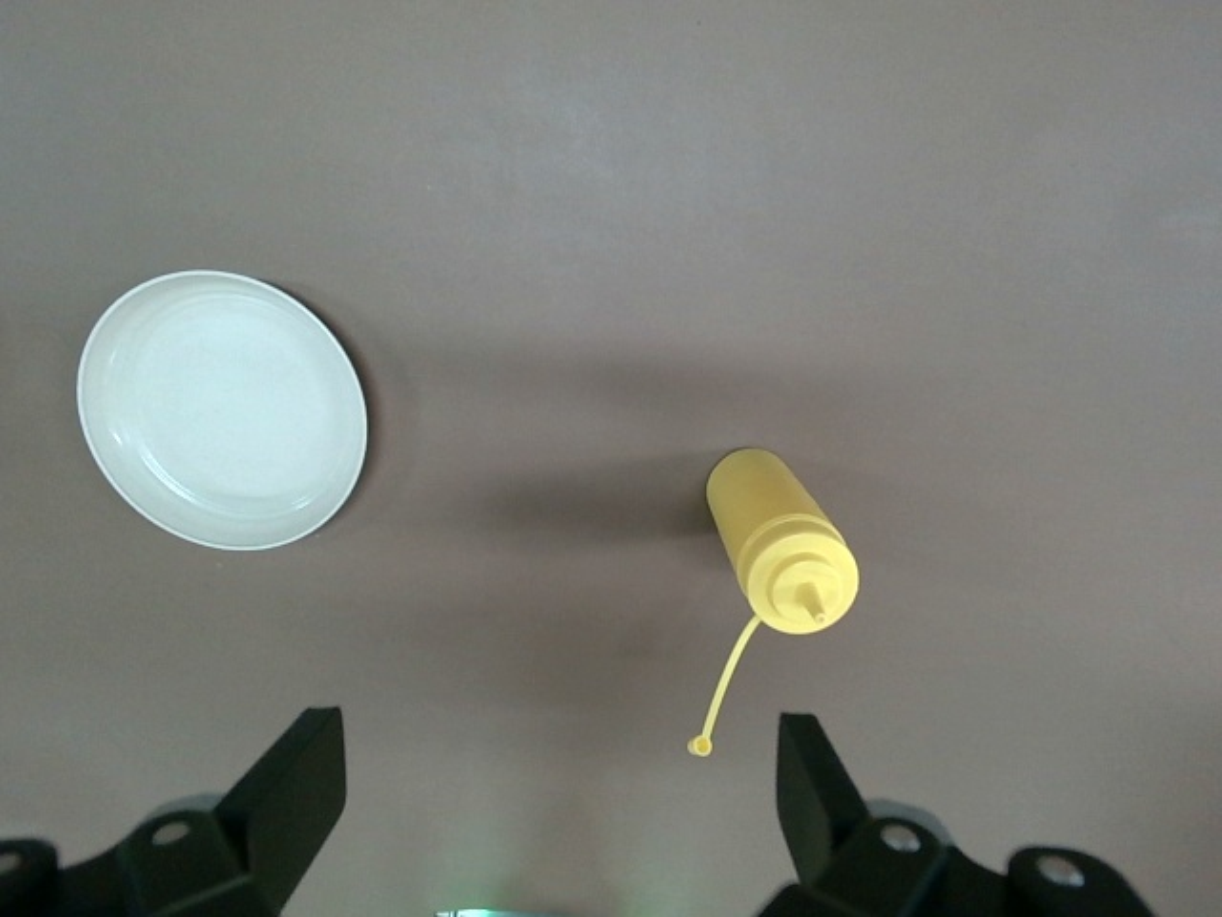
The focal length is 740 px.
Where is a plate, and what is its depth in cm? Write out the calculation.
Location: (218, 396)
Opposite edges: (79, 410), (365, 410)
Size in the image = 365 - 79 = 286 px
True size ≈ 20.1 cm
Depth = focal length · true size / size in the image = 740 · 20.1 / 286 = 52.0 cm
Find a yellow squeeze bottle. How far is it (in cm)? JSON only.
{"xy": [795, 568], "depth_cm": 39.2}
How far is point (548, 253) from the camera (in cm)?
50.9
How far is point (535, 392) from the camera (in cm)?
53.6
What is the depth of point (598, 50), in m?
0.475
